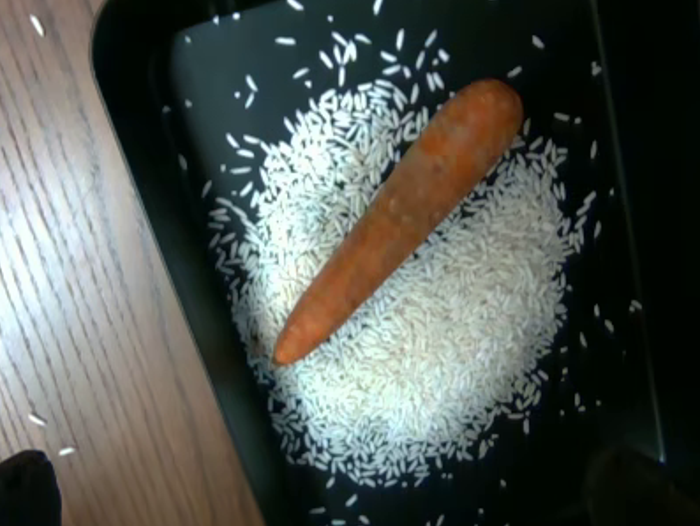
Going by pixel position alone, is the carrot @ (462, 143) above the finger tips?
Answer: yes
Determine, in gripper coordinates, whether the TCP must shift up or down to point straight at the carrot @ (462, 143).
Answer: up
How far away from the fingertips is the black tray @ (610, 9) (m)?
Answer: ~0.21m
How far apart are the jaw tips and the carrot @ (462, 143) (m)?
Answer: ~0.13m
